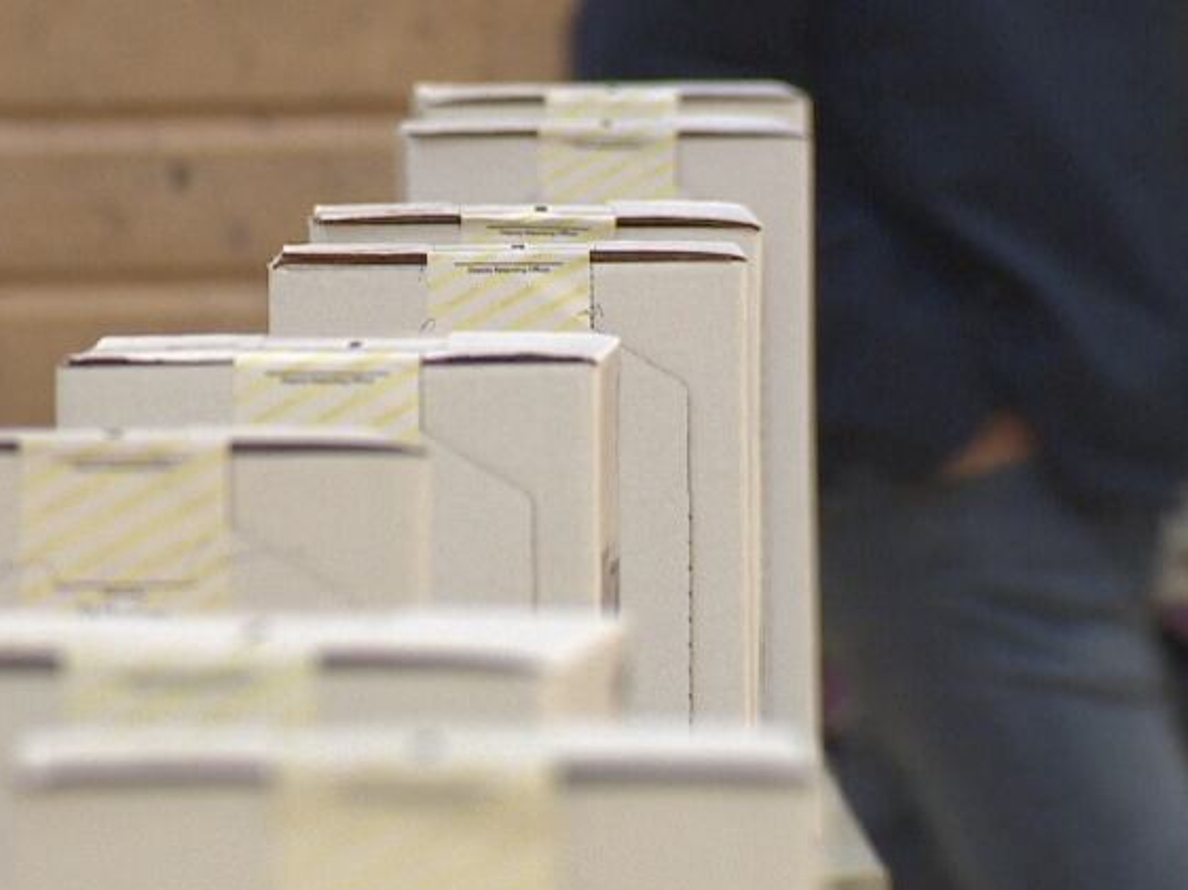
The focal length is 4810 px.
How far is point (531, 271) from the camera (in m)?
2.338
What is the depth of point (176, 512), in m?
1.889
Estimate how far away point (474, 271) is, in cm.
235.3
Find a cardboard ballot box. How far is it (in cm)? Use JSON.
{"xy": [100, 523], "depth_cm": 188.7}
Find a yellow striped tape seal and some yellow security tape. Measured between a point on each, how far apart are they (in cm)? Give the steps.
Yellow striped tape seal: at (191, 685), depth ≈ 165.0 cm
Yellow security tape: at (125, 523), depth ≈ 189.0 cm
Gap across the image ≈ 6.3 cm
Depth gap = 189.0 − 165.0 = 24.0 cm
Total distance = √(gap across the image² + depth gap²) = √(6.3² + 24.0²) = 24.8 cm
